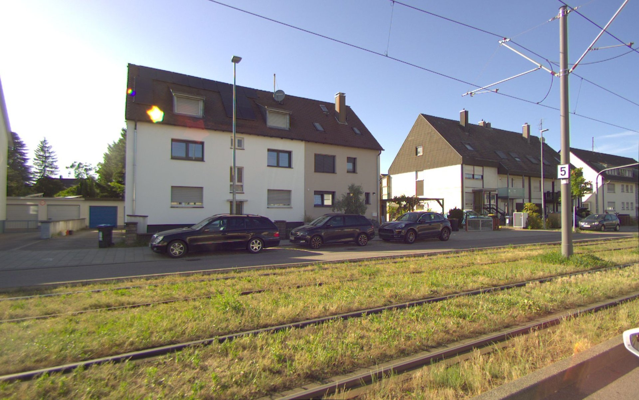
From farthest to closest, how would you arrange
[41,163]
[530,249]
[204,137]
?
[41,163] > [204,137] > [530,249]

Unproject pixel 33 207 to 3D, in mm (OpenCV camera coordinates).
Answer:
(-26334, 485, 29933)

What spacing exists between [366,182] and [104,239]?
1920cm

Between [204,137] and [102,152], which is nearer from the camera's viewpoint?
[204,137]

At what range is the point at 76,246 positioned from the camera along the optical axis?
12978mm

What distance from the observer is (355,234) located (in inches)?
604

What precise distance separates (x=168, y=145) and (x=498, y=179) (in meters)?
33.6

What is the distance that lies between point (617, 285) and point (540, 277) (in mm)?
1174

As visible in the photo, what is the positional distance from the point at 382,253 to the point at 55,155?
84.9 m

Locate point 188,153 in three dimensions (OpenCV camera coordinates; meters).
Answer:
(-10.10, -3.52, 24.79)

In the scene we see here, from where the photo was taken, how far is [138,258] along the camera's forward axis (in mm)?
10915

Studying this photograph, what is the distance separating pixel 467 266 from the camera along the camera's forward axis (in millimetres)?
8110

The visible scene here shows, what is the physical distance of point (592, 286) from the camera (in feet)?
20.1

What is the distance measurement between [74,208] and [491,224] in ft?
124

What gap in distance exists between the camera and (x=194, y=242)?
1186 cm

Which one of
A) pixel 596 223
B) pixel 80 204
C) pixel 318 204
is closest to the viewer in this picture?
pixel 318 204

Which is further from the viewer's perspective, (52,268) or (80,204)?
(80,204)

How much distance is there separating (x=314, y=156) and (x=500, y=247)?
1573 centimetres

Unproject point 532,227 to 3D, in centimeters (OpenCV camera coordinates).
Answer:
(1758, 201, 2738)

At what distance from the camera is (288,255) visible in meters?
11.4

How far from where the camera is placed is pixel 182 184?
20778 mm

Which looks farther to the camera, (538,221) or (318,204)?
(538,221)

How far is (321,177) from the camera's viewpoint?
25499 millimetres
